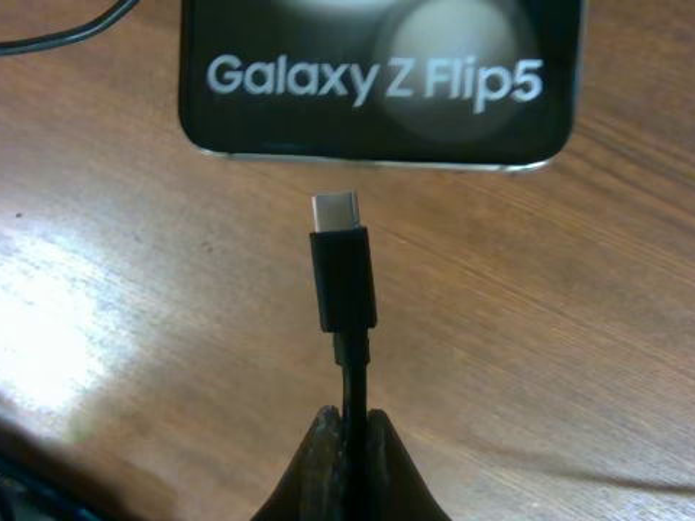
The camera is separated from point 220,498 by 0.311 m.
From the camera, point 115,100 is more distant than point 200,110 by 0.235 m.
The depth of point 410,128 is 0.074 m.
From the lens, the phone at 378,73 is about 0.074 m away.
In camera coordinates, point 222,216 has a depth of 0.300 m.
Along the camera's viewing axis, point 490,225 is 0.266 m out.
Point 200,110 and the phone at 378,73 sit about 0.029 m from each other.
